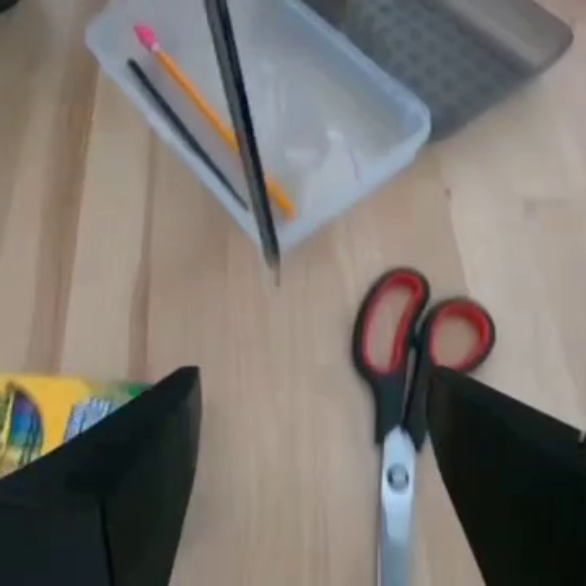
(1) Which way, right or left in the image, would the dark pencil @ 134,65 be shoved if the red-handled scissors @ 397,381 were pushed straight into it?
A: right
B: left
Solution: B
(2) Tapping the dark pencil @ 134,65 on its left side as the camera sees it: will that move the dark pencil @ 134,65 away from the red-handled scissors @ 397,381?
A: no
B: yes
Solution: A
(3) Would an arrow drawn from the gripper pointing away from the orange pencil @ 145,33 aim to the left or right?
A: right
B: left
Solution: A
